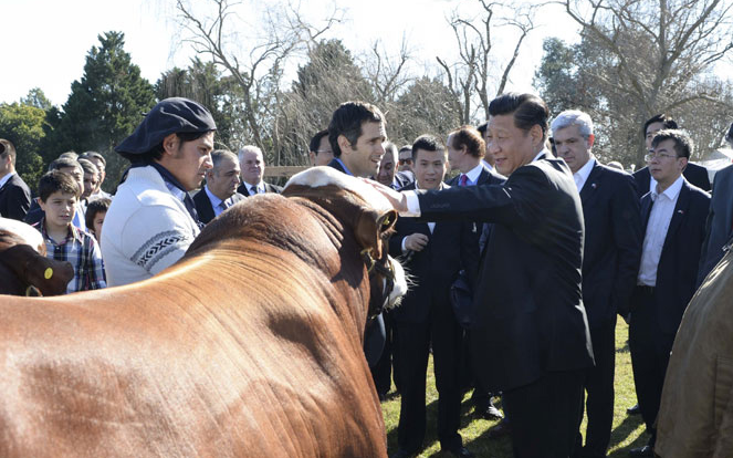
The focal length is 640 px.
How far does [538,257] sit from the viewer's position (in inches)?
137

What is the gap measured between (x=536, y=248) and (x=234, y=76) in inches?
1025

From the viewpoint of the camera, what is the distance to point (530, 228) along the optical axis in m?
3.43

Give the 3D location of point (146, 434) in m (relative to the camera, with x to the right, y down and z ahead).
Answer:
(-0.38, 0.36, 1.11)

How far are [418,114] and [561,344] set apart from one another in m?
26.0

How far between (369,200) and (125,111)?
43.1 meters

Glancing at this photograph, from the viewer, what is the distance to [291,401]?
1.55 m

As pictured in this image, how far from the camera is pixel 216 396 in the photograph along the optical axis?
1.29 m

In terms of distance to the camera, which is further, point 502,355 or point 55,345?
point 502,355

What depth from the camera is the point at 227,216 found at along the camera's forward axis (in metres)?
2.02

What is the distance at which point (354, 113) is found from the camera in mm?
3778

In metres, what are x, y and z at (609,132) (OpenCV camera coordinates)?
(10.94, -4.36, 29.41)

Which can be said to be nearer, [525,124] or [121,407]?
[121,407]

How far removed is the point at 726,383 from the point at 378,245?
141 centimetres

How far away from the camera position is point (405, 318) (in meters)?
5.68

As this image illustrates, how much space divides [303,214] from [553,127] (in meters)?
4.18

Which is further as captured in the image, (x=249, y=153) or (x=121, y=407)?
(x=249, y=153)

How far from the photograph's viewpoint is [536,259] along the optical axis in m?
3.49

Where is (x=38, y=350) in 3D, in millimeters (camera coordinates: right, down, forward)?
(-535, 197, 1033)

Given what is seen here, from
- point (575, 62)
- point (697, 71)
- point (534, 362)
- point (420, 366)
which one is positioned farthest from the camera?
point (575, 62)

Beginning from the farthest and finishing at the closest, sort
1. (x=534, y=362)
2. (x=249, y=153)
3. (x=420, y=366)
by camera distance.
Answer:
(x=249, y=153)
(x=420, y=366)
(x=534, y=362)

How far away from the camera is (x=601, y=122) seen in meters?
30.2

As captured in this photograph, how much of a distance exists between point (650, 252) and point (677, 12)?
20.8 metres
